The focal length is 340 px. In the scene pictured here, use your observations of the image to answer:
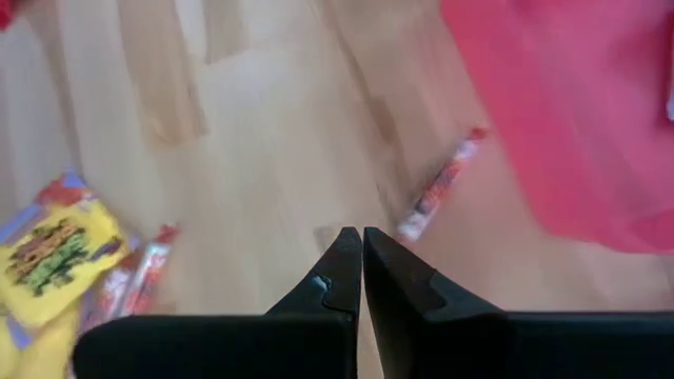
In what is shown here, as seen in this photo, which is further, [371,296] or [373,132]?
[373,132]

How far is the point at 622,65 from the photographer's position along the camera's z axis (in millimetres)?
196

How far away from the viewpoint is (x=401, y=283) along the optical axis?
0.232 ft

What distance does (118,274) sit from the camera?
0.19 m

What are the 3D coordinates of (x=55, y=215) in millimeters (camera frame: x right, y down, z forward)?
(-166, 17, 200)

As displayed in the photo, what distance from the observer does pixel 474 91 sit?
203 millimetres

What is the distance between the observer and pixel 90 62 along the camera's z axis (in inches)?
9.38

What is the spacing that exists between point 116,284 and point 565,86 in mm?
281

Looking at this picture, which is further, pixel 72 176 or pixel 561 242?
pixel 72 176

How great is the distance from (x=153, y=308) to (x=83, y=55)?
18.5cm

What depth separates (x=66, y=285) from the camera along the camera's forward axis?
7.22 inches

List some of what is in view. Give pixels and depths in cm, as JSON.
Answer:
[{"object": "pink basket", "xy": [570, 116], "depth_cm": 19.4}]

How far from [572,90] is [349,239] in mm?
181

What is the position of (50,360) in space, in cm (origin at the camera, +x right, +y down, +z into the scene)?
(-15.4, 9.4, 18.3)

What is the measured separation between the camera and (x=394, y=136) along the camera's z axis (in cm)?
20.3

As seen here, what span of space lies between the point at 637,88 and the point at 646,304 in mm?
118

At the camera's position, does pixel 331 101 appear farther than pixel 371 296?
Yes

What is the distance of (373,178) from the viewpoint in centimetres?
19.8
